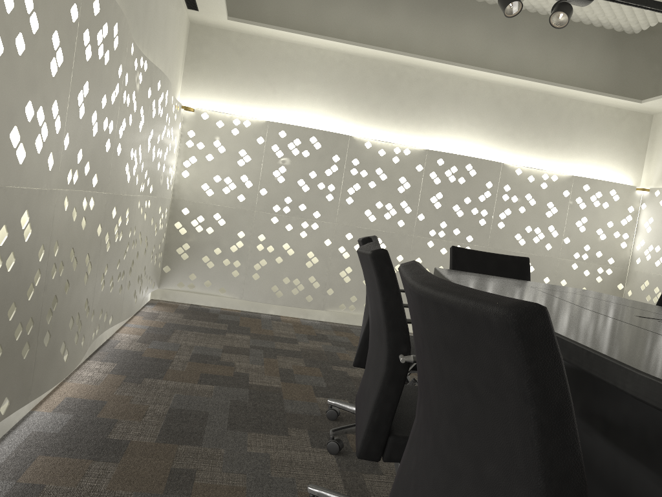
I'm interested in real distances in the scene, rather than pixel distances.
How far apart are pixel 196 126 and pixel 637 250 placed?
349 centimetres

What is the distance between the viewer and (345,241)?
167 inches

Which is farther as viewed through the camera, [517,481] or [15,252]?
[15,252]

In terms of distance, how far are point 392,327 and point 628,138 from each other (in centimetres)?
426

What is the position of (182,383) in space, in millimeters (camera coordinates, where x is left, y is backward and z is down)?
(636, -2459, 578)

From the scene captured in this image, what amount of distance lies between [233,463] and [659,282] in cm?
363

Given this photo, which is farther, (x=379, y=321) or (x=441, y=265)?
(x=441, y=265)

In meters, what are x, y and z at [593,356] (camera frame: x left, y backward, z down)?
(-0.43, -0.93, 0.18)

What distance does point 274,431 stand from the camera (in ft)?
6.84

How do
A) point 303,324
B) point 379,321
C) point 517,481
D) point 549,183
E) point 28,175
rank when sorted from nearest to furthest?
point 517,481 → point 379,321 → point 28,175 → point 303,324 → point 549,183

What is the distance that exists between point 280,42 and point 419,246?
1825mm

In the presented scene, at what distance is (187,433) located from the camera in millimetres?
1949

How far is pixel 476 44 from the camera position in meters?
4.41

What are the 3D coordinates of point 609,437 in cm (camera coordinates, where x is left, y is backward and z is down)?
(-65, -133, 44)

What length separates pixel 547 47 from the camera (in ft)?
14.7

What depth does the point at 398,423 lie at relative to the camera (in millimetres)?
1273

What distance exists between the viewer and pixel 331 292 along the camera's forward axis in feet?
14.5

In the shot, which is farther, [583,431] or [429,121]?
[429,121]

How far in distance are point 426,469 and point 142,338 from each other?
2583 millimetres

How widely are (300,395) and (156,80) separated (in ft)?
5.62

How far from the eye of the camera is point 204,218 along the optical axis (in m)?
4.08

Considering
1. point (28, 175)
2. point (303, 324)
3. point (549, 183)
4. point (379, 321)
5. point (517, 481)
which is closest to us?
point (517, 481)

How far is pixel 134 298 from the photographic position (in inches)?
123
